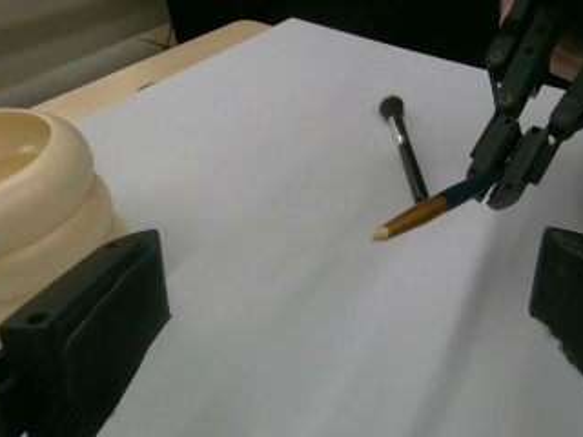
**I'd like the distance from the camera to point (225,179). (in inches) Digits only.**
13.2

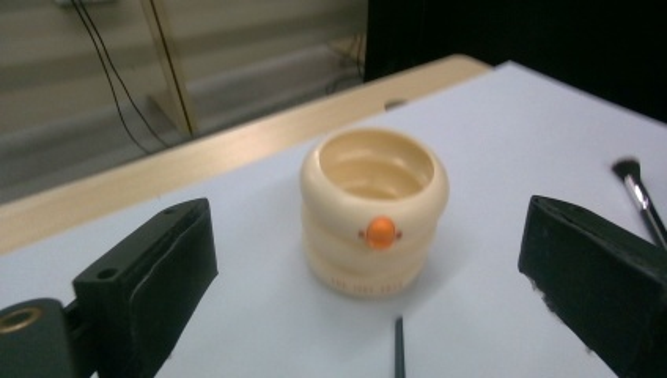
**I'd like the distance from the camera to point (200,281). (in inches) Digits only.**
3.3

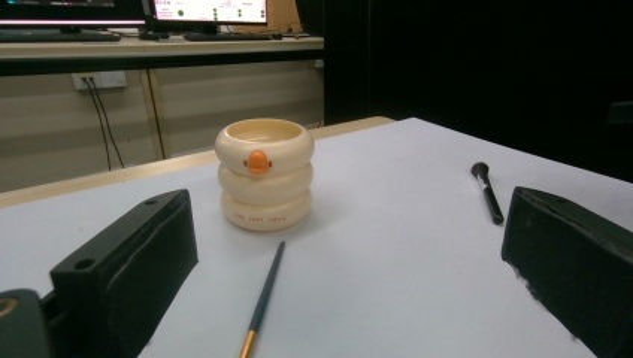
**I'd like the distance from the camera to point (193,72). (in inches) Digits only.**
58.4

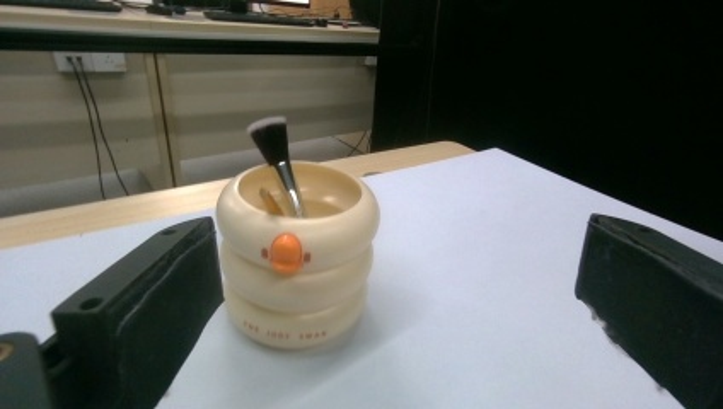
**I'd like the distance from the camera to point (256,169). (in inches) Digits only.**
9.8

